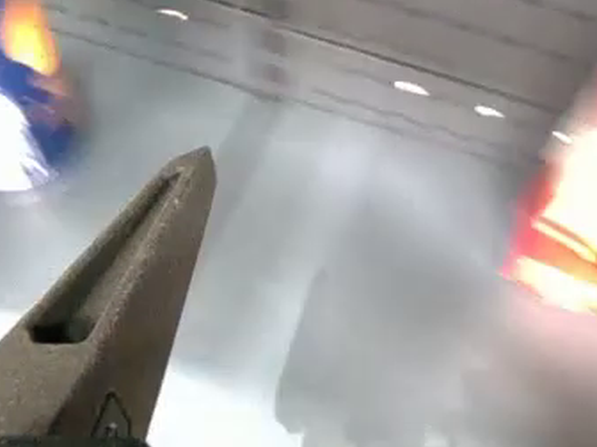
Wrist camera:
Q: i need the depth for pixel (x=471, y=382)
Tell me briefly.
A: Close to 26.8 cm.
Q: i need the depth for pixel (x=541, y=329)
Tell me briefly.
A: Close to 28.5 cm.
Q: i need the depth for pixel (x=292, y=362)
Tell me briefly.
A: Close to 27.2 cm.
